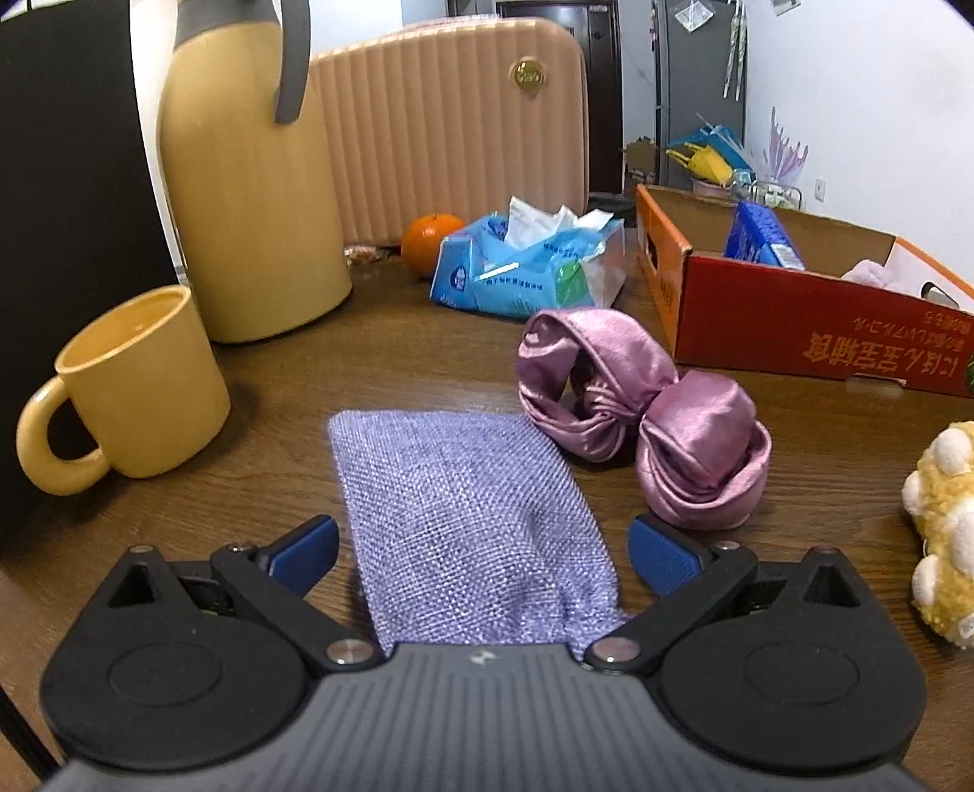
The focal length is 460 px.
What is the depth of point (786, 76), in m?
1.367
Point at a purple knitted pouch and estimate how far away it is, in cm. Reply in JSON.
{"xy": [469, 518], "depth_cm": 13.1}
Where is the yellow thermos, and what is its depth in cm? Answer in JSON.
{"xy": [244, 183], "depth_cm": 25.5}
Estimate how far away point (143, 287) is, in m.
0.261
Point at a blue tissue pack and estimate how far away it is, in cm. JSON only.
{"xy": [530, 268], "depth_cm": 29.6}
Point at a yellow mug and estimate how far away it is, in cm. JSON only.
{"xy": [122, 390], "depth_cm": 17.5}
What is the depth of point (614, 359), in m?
0.175
